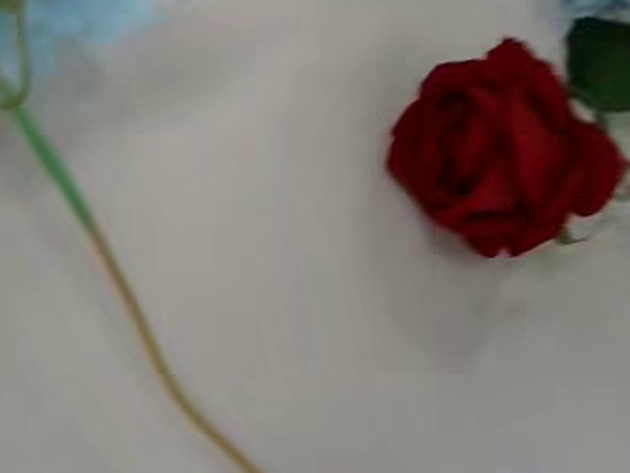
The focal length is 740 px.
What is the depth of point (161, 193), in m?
0.27
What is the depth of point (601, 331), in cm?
36.0
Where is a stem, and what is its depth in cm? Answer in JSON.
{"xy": [30, 131], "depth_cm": 24.5}
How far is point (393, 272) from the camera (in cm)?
30.7
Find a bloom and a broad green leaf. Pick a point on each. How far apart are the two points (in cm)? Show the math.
Bloom: at (505, 148), depth ≈ 28.5 cm
Broad green leaf: at (604, 66), depth ≈ 43.8 cm
Difference in the image plane ≈ 12.8 cm
Depth difference = 43.8 - 28.5 = 15.3 cm
Total distance = √(difference in the image plane² + depth difference²) = √(12.8² + 15.3²) = 19.9 cm
